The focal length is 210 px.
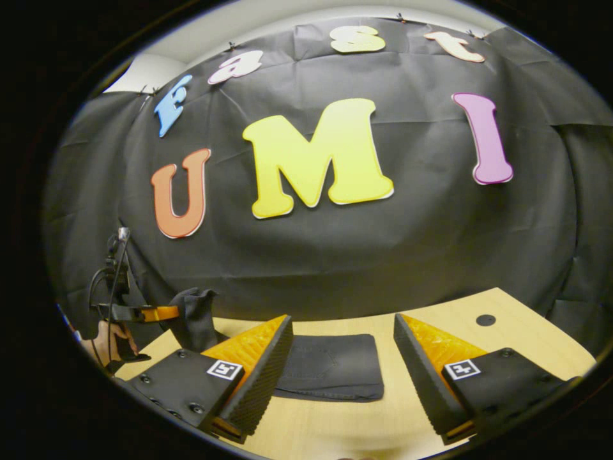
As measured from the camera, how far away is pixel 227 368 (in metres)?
0.067

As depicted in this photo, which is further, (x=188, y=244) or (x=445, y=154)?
(x=188, y=244)

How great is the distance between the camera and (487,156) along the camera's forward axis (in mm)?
343

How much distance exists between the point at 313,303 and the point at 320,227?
25.8 centimetres

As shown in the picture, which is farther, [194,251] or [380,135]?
[194,251]

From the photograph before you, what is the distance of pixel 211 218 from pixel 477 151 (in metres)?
0.801

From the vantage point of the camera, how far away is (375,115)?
0.440 metres

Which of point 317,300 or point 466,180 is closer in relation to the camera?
point 466,180

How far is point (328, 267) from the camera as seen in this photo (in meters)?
0.533

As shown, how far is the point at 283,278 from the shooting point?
0.572 metres

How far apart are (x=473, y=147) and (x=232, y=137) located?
0.699 metres

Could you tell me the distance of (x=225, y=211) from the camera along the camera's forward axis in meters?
0.595

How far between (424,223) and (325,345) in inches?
16.36

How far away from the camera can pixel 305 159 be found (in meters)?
0.507

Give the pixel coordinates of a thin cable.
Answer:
(92, 282)

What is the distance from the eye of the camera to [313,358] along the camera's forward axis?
0.363 metres

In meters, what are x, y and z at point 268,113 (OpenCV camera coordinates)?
(-0.132, -0.394, 0.519)

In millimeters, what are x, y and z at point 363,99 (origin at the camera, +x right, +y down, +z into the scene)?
(135, -408, 440)
